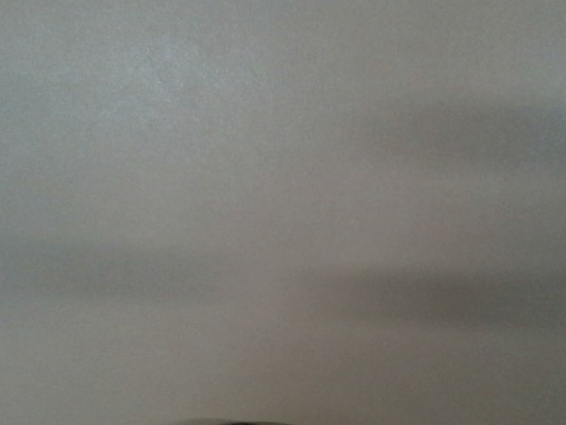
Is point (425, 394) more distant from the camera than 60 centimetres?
no

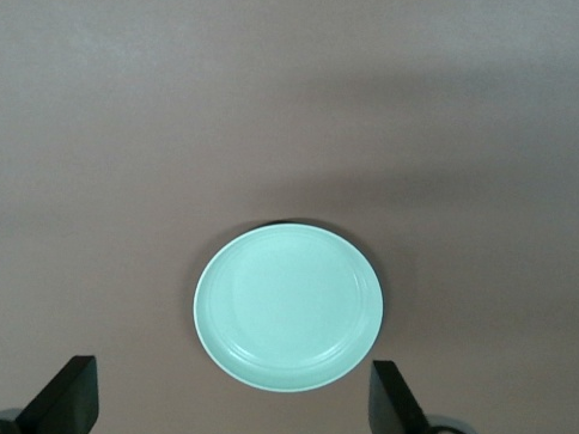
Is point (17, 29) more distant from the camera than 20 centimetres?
yes

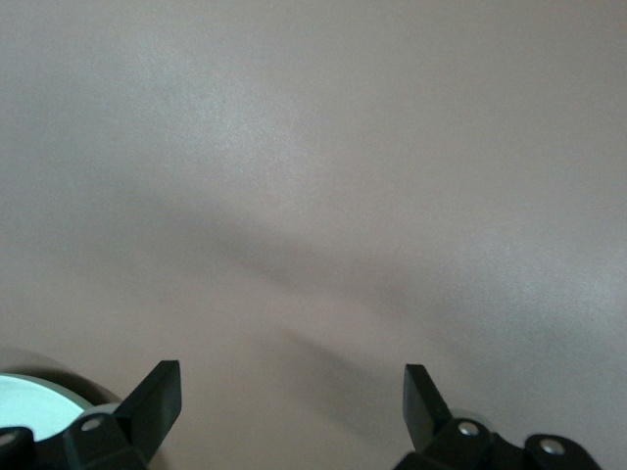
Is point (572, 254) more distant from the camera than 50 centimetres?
no

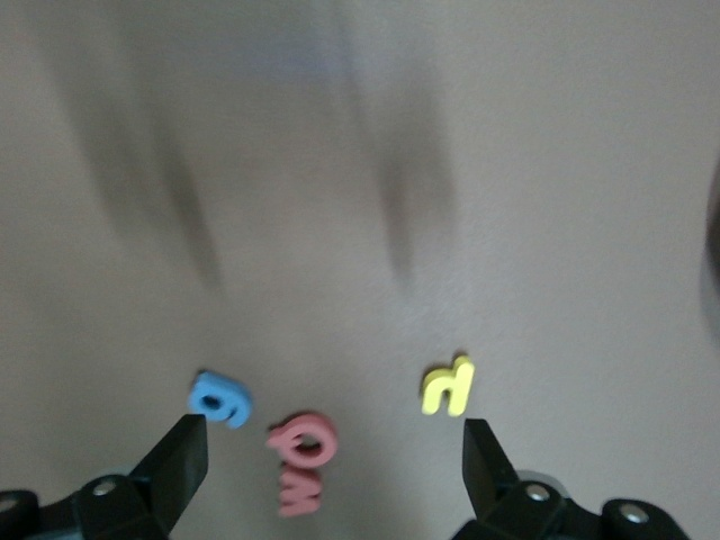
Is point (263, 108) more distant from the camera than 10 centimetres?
yes

